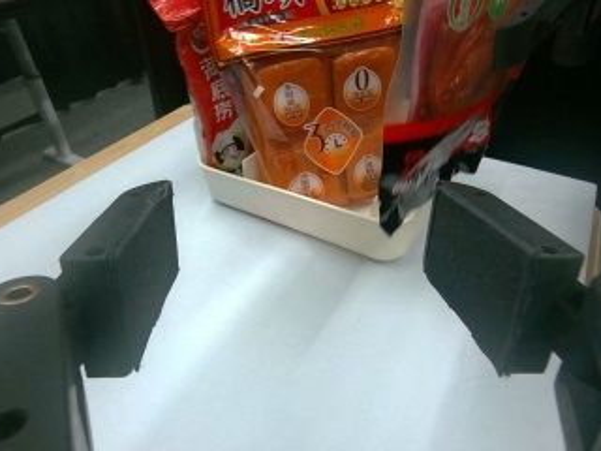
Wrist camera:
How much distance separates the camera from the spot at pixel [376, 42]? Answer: Roughly 358 millimetres from the viewpoint.
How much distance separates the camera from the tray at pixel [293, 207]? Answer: Roughly 366 millimetres from the viewpoint.
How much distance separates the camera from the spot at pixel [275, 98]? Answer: Roughly 347 millimetres from the viewpoint.
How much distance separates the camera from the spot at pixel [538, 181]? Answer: Roughly 462 millimetres from the viewpoint.
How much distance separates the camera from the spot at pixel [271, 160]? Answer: Roughly 368 millimetres from the viewpoint.
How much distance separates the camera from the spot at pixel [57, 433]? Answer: Roughly 45 millimetres from the viewpoint.
